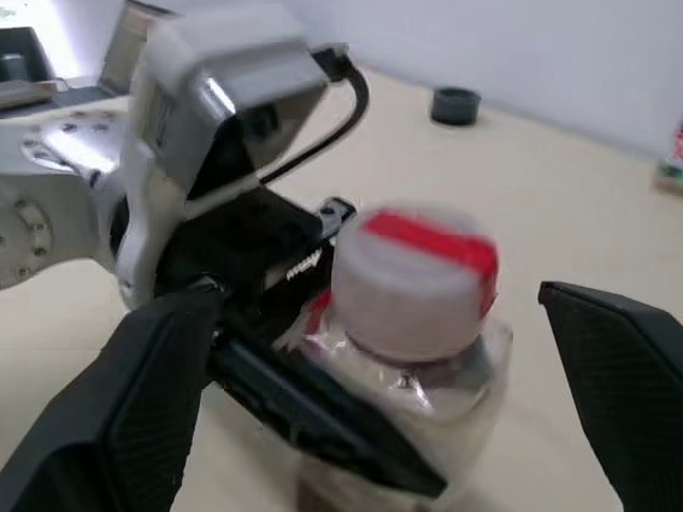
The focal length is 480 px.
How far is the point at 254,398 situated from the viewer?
131 millimetres

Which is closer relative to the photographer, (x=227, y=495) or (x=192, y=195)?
(x=192, y=195)

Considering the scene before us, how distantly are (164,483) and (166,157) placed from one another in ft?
0.314

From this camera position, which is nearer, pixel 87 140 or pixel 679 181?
pixel 87 140

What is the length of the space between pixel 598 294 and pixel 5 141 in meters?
0.230

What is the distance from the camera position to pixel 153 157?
143 millimetres

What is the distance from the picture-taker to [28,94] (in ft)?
3.089

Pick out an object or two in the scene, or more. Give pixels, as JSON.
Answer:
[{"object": "cap", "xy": [412, 282]}]

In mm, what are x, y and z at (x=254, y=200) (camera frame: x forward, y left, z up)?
(185, 34, 22)

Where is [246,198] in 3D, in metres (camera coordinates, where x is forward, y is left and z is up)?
(0.186, 0.037, 0.023)

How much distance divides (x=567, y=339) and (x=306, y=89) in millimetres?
90

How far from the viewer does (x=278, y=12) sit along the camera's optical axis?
0.134m

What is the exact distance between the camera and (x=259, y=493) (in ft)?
0.775

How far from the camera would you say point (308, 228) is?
0.585 feet

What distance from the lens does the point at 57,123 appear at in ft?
0.705

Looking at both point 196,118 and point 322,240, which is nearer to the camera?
point 196,118

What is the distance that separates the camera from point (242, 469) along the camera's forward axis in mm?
247

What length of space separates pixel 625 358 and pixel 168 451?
7.3 centimetres
